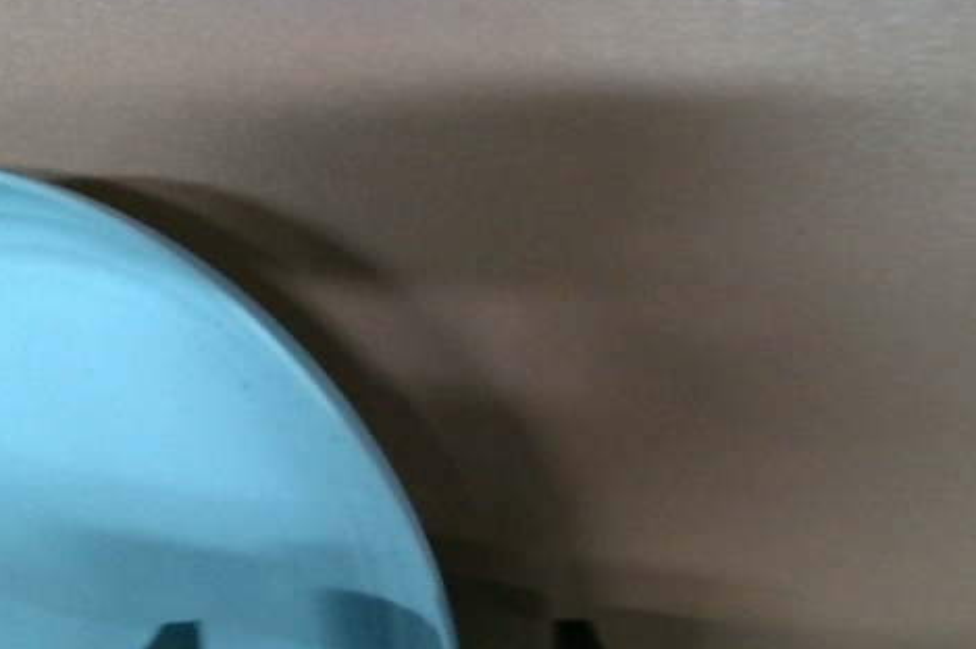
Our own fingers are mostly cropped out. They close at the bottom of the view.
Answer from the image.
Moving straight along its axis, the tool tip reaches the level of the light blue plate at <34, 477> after 2.1 centimeters.
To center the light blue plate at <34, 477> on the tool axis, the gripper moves 7.9 centimeters left and 3.0 centimeters up.
